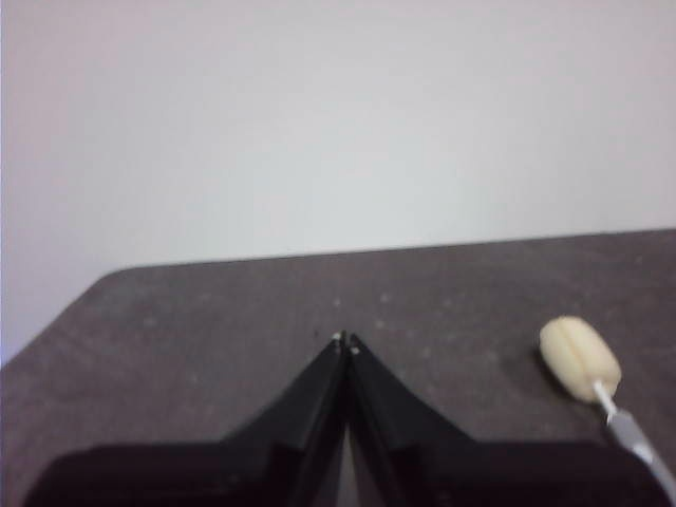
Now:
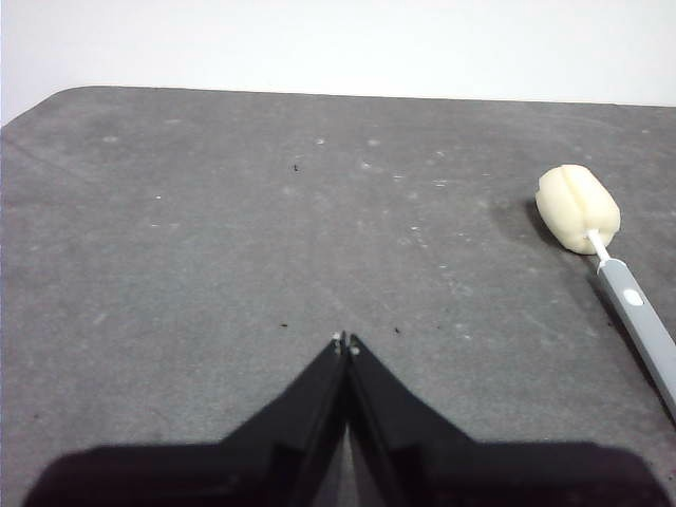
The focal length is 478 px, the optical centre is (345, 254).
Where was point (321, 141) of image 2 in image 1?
[338, 301]
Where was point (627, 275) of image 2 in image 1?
[636, 430]
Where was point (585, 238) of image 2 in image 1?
[592, 390]
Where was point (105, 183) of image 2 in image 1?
[147, 369]
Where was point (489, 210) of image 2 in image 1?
[499, 362]
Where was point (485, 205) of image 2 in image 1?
[495, 357]
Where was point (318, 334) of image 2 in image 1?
out of view
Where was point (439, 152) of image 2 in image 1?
[447, 303]
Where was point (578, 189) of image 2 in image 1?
[575, 343]
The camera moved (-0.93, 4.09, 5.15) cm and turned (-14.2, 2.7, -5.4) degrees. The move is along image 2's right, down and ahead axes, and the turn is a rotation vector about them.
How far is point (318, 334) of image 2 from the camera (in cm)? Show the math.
In image 1: out of view, so can't triangulate
Depth by eye: about 30.3 cm
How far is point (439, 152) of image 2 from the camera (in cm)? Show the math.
In image 1: (447, 303)
Lens distortion: small
With the camera's turn undone = (447, 303) rotated by (14.2, -2.7, 5.4) degrees = (424, 192)
Disparity in y = 192 - 152 = 40 px
Pixels from centre = 192 - 254 = -62 px
Depth = (focal length * move down - pixels from centre * move ahead) / disparity = (478 * 4.09 - (-62) * 5.15) / 40 = (1955.02 - (-319.3)) / 40 = 2274.32 / 40 = 56.9 cm
